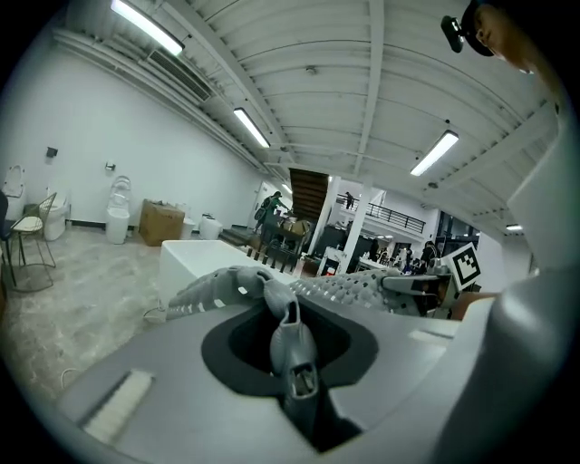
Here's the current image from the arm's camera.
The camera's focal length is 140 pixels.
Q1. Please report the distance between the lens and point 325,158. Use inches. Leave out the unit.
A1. 131.2

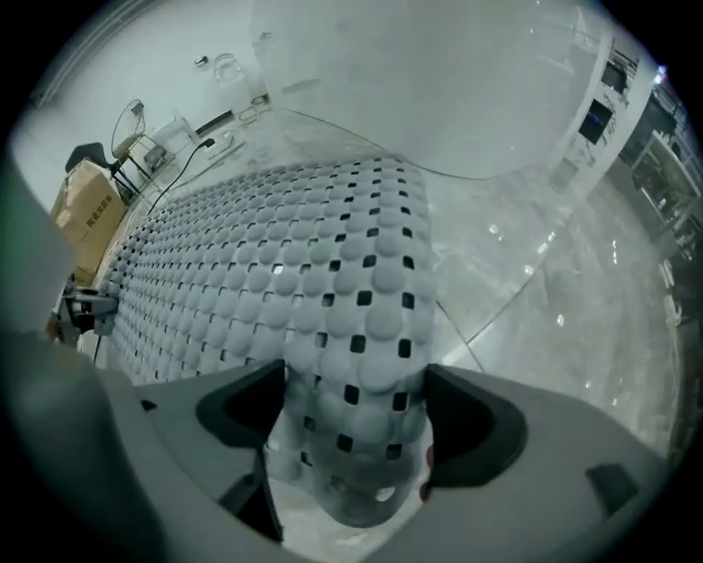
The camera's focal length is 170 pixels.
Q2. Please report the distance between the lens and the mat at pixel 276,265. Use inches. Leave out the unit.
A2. 5.6

